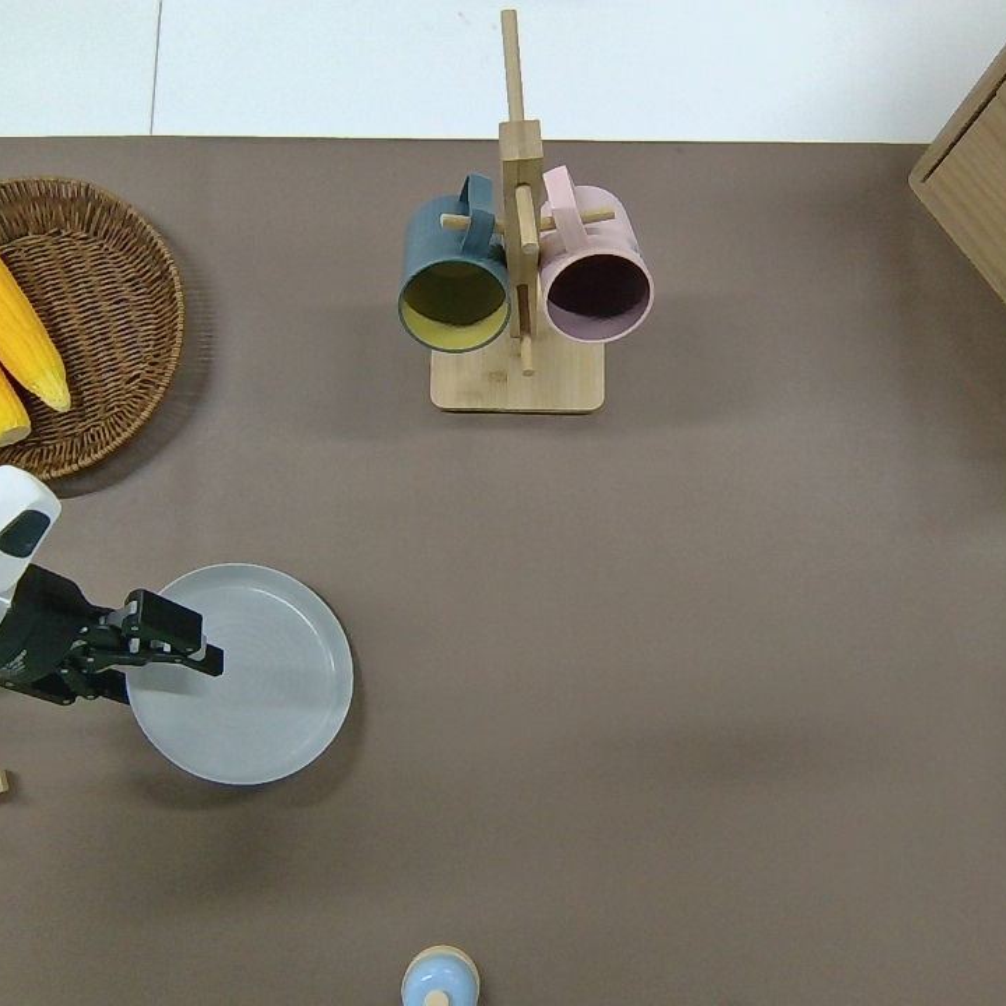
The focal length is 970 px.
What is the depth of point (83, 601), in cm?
65.7
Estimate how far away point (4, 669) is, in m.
0.625
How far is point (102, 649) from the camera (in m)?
0.675
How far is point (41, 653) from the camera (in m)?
0.628
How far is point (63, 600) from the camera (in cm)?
64.2
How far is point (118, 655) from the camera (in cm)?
67.8
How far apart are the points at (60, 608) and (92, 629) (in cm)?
2.8
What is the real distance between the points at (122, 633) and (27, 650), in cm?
6.3
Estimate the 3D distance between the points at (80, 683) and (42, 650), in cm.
8.4
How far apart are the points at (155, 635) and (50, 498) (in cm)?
11.9
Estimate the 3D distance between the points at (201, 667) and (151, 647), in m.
0.045
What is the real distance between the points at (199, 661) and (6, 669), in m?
0.132
